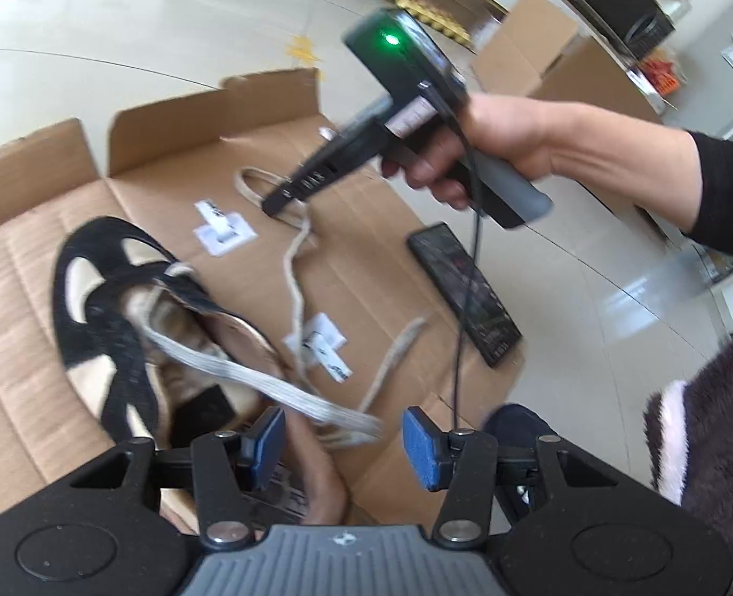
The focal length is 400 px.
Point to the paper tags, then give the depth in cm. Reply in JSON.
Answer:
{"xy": [325, 348], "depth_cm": 30.4}

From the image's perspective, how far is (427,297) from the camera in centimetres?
39.3

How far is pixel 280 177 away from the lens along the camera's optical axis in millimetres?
363

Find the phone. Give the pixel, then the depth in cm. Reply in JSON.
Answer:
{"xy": [467, 294], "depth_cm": 40.7}

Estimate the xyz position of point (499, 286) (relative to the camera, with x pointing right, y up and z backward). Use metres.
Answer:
(0.168, 0.016, -0.481)

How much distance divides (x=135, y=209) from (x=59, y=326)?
0.441ft

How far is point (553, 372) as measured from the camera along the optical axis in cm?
46.1

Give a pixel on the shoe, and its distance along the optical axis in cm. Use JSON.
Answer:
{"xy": [109, 316], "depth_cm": 17.1}

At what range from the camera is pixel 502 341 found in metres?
0.405

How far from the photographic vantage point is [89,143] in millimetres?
256

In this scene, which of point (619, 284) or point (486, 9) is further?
point (486, 9)

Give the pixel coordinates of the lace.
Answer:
(269, 380)

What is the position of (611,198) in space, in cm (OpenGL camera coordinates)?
(72.5, 30.3, -98.7)

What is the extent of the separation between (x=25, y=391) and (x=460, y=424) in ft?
1.108

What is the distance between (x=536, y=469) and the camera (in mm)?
88

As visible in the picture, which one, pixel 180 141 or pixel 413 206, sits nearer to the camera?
pixel 180 141

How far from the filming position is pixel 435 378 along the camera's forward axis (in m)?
0.348

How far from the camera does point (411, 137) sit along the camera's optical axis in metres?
0.231

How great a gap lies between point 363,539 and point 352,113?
543 mm

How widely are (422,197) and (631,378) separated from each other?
512 millimetres

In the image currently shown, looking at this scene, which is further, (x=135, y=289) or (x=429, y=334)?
(x=429, y=334)
